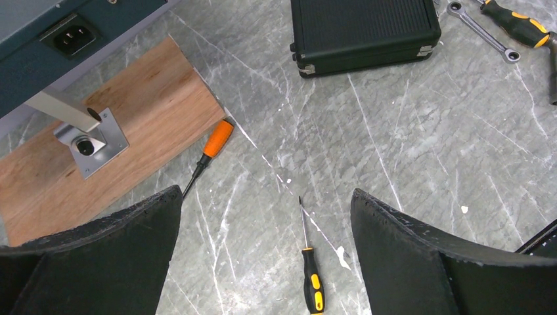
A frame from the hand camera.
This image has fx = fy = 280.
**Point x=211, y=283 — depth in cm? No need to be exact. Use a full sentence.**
From where the picture was taken, point x=211, y=283 is about 42 centimeters away.

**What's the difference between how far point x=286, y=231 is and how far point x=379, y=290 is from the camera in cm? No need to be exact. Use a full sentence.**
From the camera, point x=286, y=231 is more distant than point x=379, y=290 by 31 centimeters.

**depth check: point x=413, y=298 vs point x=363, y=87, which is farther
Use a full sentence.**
Ranking point x=413, y=298 and point x=363, y=87 by depth, the farther comes out as point x=363, y=87.

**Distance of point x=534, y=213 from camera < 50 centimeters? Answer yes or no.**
yes

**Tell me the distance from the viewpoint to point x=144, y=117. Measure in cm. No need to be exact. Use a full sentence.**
Point x=144, y=117 lies at roughly 51 centimeters from the camera.

